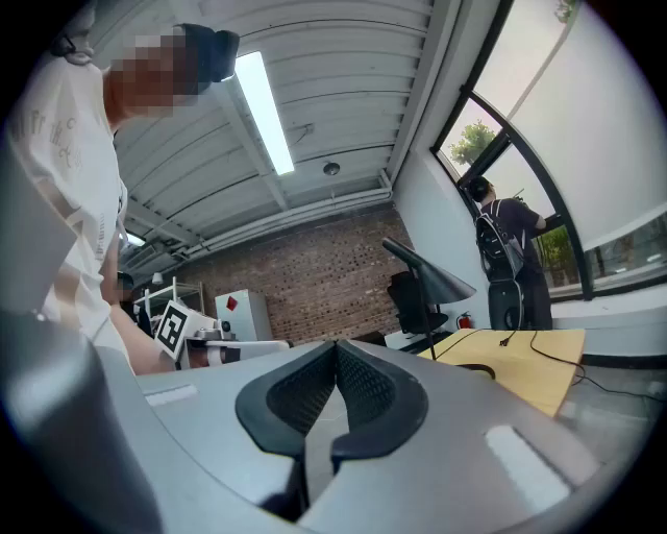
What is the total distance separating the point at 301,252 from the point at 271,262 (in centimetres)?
55.0

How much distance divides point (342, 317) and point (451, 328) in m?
1.68

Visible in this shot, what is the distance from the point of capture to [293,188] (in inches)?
90.55

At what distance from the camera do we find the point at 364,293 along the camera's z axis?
2.41 m

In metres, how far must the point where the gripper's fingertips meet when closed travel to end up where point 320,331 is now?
2.41

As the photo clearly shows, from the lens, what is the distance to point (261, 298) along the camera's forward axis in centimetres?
222.5

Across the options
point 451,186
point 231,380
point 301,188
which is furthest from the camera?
point 301,188

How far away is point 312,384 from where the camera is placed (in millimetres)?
79

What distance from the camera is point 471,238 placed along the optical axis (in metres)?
1.39

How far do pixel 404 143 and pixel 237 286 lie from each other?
339.4cm

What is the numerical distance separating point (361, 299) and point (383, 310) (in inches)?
15.07

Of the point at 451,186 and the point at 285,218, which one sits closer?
the point at 451,186

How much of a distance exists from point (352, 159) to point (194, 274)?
3590 millimetres

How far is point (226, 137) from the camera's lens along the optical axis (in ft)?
3.83

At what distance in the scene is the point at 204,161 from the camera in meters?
1.29

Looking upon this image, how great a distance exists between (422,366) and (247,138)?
1.86 m

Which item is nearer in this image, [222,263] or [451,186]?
[451,186]

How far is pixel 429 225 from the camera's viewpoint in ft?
6.51

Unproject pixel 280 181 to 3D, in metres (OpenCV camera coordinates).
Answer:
(-0.832, -1.192, 2.093)

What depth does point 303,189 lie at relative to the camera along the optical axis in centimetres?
240.2

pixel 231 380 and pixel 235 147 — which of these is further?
pixel 235 147

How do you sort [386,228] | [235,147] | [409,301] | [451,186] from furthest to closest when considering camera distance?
[386,228] → [409,301] → [451,186] → [235,147]

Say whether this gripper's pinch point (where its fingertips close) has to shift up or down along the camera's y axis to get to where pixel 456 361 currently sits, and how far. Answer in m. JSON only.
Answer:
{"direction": "down", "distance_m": 0.315}

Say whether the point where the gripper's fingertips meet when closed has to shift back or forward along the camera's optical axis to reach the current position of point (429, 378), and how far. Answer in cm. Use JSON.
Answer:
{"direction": "back", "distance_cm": 4.4}

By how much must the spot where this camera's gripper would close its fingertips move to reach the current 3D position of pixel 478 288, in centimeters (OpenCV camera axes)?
(155.4, 22.8, 125.1)

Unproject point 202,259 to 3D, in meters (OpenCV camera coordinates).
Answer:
(-2.691, -0.070, 2.572)

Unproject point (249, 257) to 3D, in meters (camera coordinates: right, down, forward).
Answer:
(-1.564, -0.100, 2.583)
